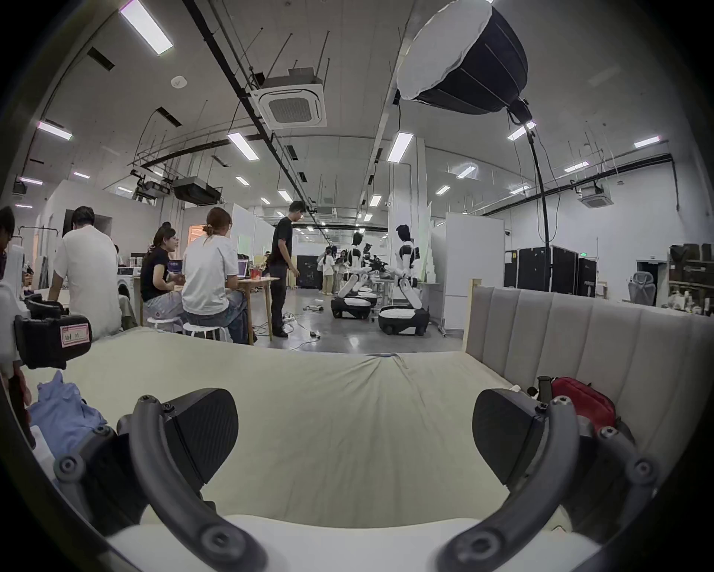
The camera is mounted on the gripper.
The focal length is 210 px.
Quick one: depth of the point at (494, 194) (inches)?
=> 252.0 in
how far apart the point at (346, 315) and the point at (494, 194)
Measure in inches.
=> 282.9 in
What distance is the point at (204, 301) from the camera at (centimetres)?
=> 116.0 cm
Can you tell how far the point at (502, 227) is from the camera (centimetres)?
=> 262.2 cm
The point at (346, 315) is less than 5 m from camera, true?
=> Yes
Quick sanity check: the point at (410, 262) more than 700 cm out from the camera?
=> No
